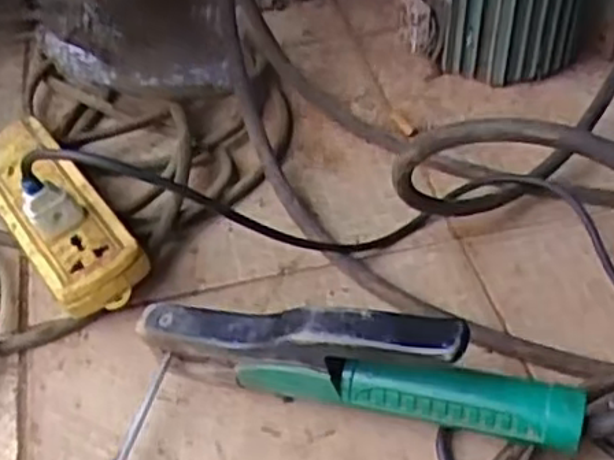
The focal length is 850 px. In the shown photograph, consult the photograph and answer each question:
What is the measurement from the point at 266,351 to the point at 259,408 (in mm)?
56

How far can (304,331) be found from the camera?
0.460 metres

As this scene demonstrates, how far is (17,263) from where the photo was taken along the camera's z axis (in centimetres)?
62.4

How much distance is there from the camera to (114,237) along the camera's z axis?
1.872 feet

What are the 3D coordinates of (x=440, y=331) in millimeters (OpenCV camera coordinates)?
(68, 52, 429)

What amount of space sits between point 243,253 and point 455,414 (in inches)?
8.58

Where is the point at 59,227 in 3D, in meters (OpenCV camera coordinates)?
(-0.162, -0.002, 0.581)

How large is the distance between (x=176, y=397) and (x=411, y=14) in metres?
0.417

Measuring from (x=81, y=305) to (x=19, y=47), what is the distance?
1.243ft

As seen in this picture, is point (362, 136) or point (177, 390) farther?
point (362, 136)

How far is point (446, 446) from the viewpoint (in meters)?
0.480

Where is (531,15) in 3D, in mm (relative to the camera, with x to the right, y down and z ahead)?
(198, -190, 726)

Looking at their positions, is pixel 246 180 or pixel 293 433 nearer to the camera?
pixel 293 433

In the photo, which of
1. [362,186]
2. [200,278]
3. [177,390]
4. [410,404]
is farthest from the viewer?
[362,186]

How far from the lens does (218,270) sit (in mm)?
612

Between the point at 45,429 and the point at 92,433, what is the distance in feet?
0.089

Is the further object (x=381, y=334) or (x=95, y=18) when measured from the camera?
(x=95, y=18)

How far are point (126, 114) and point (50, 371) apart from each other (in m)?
0.291

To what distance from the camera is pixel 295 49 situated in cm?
85.6

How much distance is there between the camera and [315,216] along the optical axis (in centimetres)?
63.6

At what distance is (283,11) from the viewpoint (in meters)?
0.922

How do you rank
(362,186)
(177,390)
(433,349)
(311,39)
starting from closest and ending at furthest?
(433,349)
(177,390)
(362,186)
(311,39)

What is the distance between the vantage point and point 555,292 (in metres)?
0.563
